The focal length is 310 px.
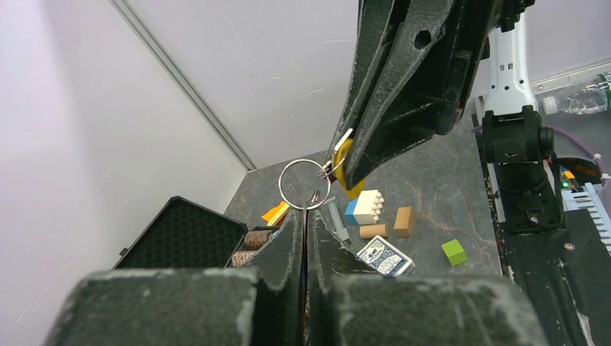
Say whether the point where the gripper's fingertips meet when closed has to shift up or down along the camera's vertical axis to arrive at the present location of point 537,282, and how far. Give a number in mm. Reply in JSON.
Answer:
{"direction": "down", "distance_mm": 122}

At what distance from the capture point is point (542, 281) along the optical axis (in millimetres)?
398

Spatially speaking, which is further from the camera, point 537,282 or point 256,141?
point 256,141

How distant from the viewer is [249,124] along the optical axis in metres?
0.978

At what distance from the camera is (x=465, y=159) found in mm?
618

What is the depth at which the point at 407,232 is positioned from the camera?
542mm

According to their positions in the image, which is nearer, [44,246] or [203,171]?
[44,246]

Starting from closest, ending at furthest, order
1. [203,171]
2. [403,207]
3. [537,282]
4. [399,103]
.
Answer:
1. [399,103]
2. [537,282]
3. [403,207]
4. [203,171]

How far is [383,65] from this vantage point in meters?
0.161

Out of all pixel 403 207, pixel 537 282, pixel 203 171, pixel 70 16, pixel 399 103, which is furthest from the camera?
pixel 203 171

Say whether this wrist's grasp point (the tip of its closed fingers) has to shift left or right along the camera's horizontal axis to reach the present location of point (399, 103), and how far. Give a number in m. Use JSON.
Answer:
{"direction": "right", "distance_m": 0.051}

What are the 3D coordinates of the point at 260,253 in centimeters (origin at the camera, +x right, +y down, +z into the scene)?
(-1.4, 2.3, 9.0)

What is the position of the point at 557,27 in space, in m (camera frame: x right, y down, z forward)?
(0.485, -0.287, 0.606)

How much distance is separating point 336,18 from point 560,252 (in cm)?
60.5

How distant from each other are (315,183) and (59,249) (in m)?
0.559

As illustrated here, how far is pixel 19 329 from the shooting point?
53.5cm

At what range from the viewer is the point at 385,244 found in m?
0.540

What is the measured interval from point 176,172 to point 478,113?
77.8 centimetres

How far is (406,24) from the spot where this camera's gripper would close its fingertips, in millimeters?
104

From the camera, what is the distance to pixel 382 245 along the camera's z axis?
0.543m

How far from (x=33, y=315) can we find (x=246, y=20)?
0.742 metres

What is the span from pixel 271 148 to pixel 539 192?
28.94 inches

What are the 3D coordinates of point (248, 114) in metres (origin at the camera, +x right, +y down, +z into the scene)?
(-0.190, -0.183, 0.953)

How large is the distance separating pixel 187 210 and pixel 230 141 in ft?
1.195

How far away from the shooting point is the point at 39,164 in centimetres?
60.2

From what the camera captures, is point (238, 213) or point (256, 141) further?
point (256, 141)

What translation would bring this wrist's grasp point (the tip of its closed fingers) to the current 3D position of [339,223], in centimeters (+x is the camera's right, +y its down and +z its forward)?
(6.0, 8.1, 48.2)
